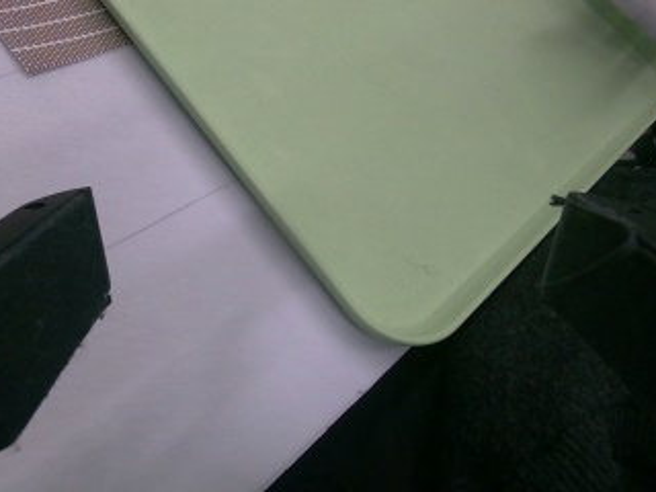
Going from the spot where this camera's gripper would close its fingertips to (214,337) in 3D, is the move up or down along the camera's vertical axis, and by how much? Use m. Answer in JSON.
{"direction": "down", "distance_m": 0.039}

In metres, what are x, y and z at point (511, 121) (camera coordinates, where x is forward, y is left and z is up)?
(0.289, -0.115, 0.078)

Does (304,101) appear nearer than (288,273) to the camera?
No

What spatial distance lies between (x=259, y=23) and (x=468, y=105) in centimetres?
13.4

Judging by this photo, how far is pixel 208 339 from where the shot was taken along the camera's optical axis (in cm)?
16.6

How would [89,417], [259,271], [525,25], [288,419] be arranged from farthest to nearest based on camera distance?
[525,25] > [259,271] > [288,419] > [89,417]

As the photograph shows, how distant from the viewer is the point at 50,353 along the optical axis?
2.67 inches

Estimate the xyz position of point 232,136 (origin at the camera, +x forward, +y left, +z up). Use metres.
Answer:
(0.206, 0.045, 0.051)

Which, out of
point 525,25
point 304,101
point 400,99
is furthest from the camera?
point 525,25

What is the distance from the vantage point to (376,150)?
23.6 cm

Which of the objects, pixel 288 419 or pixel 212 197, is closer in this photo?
pixel 288 419

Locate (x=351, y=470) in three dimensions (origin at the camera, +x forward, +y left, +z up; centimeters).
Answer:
(20.6, -1.1, -10.4)

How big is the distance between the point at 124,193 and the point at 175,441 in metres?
0.10

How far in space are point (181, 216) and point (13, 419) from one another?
0.13m

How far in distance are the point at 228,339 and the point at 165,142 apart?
94 mm

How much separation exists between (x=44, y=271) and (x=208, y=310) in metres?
0.11

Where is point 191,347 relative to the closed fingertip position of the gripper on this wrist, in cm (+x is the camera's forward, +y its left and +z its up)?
(5.5, 4.8, -4.2)

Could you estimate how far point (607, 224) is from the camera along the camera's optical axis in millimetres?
75

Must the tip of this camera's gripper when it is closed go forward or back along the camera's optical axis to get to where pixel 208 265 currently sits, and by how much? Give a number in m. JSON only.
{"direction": "forward", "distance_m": 0.071}

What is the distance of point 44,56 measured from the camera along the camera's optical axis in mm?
190

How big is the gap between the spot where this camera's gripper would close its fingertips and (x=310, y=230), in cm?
9.3

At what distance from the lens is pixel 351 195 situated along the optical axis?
0.22 metres

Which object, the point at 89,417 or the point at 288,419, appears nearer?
the point at 89,417

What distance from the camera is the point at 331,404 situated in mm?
174

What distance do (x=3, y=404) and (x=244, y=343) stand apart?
11.4cm

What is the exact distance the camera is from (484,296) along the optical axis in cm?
21.2

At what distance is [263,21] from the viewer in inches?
9.69
